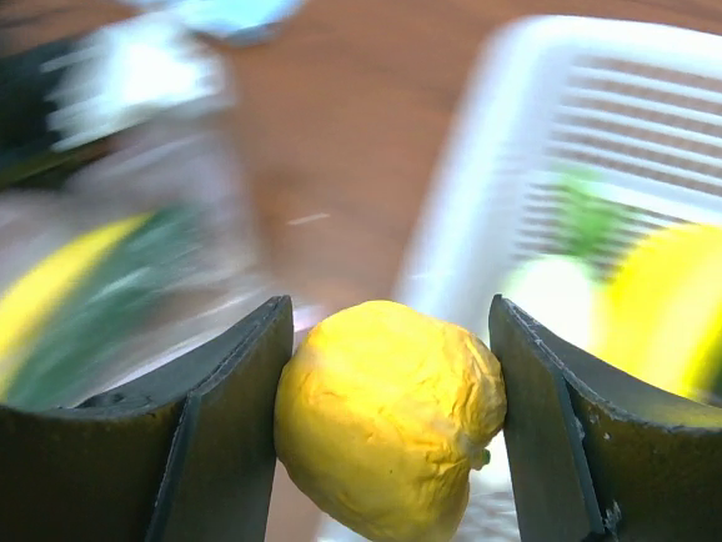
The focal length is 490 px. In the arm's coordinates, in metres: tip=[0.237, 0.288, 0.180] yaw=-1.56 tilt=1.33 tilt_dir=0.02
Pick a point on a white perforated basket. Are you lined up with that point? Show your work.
White perforated basket: pixel (537, 68)
Spot straight below the gripper: (415, 398)
Gap right in the picture ≈ 0.079 m
Gap up in the picture ≈ 0.171 m
Picture right, in the arm's axes = (cos(yaw), sin(yaw)) = (cos(-1.56), sin(-1.56)) = (0.011, -1.000)
Picture up, in the arm's axes = (-sin(yaw), cos(yaw)) = (1.000, 0.011)
Move = gap right × picture right + gap up × picture up = 0.079 × (0.011, -1.000) + 0.171 × (1.000, 0.011) = (0.172, -0.077) m
New position = tip + move = (0.237, 0.288) + (0.172, -0.077) = (0.409, 0.211) m
Distance to move = √(0.172² + (-0.077)²) = 0.188 m
Lined up (within 0.02 m)? 0.188 ≥ 0.02, so no
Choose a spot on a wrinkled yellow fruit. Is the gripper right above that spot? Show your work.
Wrinkled yellow fruit: pixel (387, 411)
Spot straight below the gripper: (415, 398)
Gap right in the picture ≈ 0.002 m
Gap up in the picture ≈ -0.035 m
Picture right, in the arm's axes = (cos(yaw), sin(yaw)) = (cos(-1.56), sin(-1.56)) = (0.011, -1.000)
Picture up, in the arm's axes = (-sin(yaw), cos(yaw)) = (1.000, 0.011)
Move = gap right × picture right + gap up × picture up = 0.002 × (0.011, -1.000) + (-0.035) × (1.000, 0.011) = (-0.035, -0.002) m
New position = tip + move = (0.237, 0.288) + (-0.035, -0.002) = (0.202, 0.286) m
Distance to move = √((-0.035)² + (-0.002)²) = 0.035 m
Lined up (within 0.02 m)? 0.035 ≥ 0.02, so no
